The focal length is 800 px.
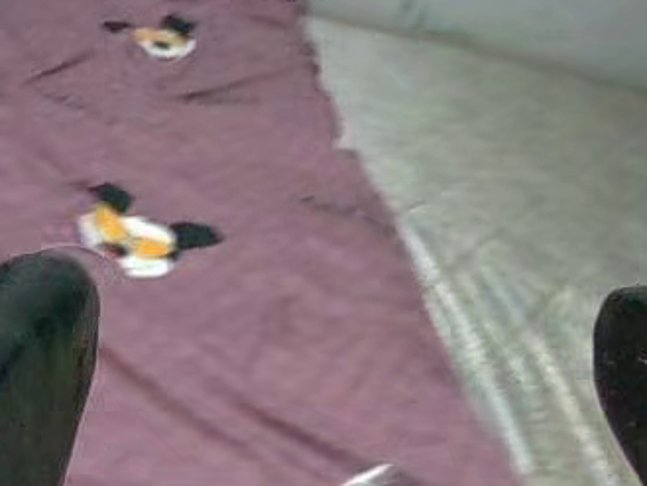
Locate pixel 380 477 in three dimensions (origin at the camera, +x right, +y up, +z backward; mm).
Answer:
(33, -136, -461)

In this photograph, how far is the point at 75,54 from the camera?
0.956 meters

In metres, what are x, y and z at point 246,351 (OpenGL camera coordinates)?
(-0.060, -0.085, -0.622)

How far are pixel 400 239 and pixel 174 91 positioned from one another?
0.331 metres

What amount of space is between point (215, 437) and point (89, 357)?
456mm

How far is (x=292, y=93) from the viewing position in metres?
1.041

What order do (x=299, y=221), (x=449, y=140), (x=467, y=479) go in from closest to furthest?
(x=467, y=479), (x=299, y=221), (x=449, y=140)

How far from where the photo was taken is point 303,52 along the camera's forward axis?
117.3 cm

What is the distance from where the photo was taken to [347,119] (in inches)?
43.59

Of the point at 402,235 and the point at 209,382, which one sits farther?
the point at 402,235

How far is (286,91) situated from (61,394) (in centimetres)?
97.6

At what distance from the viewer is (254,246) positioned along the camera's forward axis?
74.6 centimetres

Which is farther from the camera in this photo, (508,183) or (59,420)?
(508,183)

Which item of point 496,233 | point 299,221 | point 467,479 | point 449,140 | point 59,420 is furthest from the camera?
point 449,140

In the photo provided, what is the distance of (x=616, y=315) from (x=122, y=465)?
45.5cm

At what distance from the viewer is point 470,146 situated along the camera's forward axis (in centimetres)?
116.1

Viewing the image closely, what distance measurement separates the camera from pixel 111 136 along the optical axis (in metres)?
0.835

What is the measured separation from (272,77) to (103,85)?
23.7 cm

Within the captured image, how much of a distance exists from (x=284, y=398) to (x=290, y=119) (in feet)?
1.558

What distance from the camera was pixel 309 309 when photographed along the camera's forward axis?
27.01 inches

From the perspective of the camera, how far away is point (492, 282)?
85.9cm

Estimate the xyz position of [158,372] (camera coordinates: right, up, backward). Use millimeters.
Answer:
(-119, -94, -571)

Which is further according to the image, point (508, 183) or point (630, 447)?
point (508, 183)
